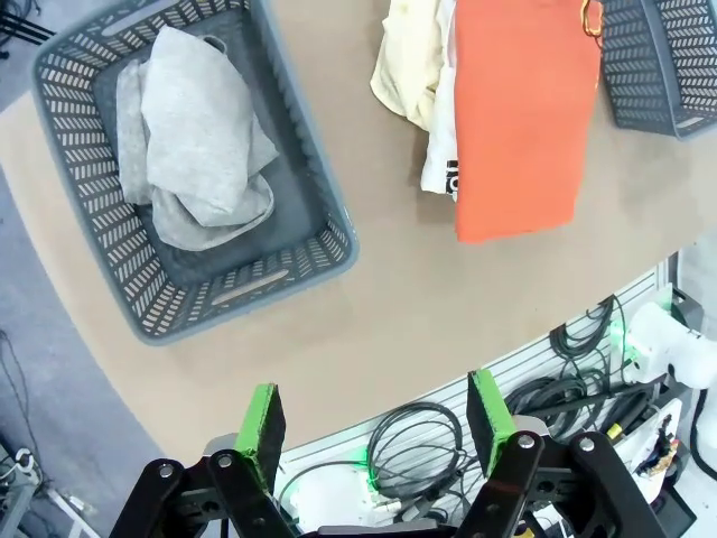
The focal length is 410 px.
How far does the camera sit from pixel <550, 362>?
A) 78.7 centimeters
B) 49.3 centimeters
A)
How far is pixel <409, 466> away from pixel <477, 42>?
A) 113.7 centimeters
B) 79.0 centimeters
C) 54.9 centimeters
B)
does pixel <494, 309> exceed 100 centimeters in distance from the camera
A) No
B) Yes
A)
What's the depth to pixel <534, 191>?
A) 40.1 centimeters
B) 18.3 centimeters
A)
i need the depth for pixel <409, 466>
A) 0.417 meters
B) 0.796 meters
B)
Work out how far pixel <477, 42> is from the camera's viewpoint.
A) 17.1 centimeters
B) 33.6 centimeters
B)
